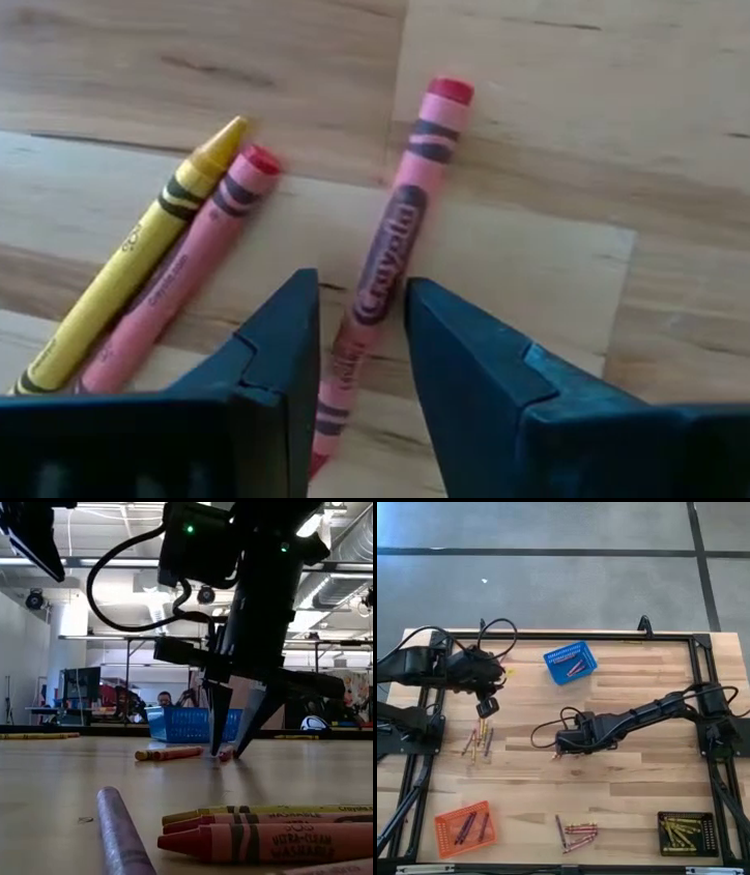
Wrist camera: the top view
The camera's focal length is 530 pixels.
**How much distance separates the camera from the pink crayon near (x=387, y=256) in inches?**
The depth is 4.2 inches.

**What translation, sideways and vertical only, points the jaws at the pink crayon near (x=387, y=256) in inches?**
That's 0.1 inches to the right and 0.3 inches up.

